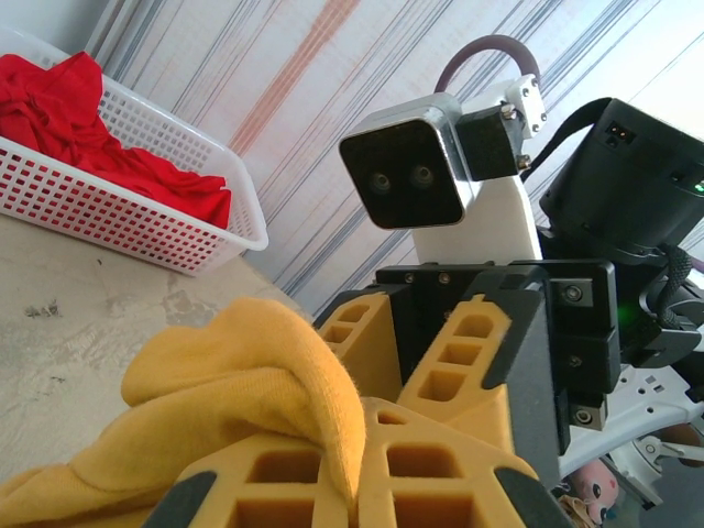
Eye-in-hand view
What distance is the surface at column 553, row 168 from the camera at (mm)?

639 millimeters.

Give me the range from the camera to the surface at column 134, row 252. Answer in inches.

20.0 inches.

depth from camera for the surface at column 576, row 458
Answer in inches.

16.6 inches.

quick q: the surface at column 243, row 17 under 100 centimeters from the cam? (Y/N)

Y.

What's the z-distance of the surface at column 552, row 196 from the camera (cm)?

20.8 centimeters.

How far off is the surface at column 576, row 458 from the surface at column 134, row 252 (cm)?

53.2 centimeters.

